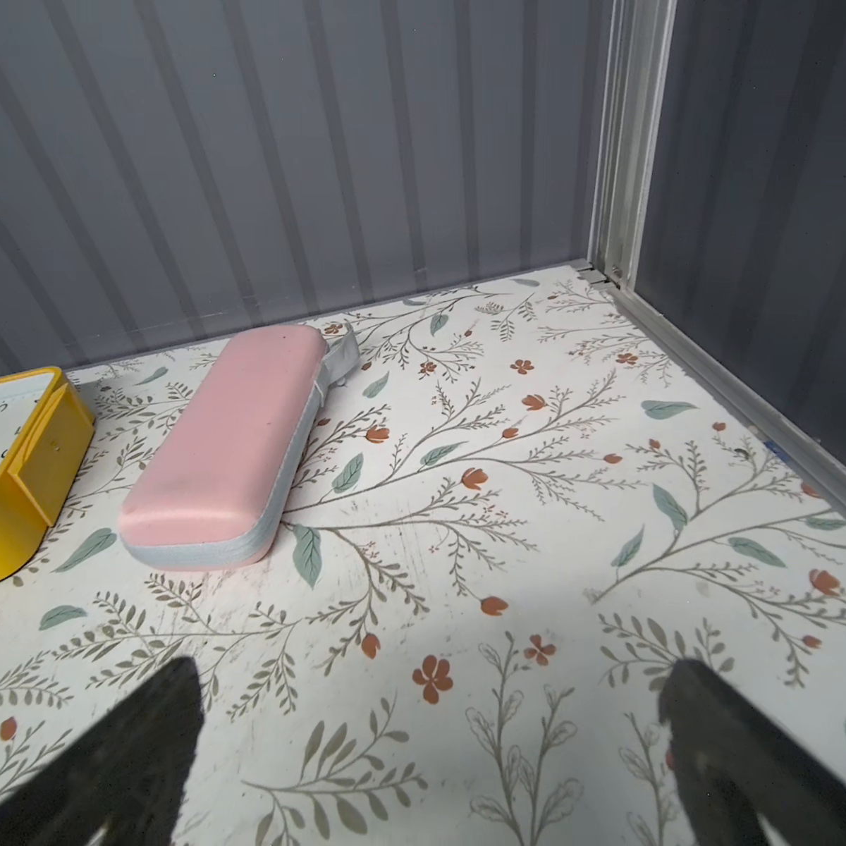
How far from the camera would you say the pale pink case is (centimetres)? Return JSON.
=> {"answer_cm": 23}
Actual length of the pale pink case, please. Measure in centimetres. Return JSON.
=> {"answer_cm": 17}
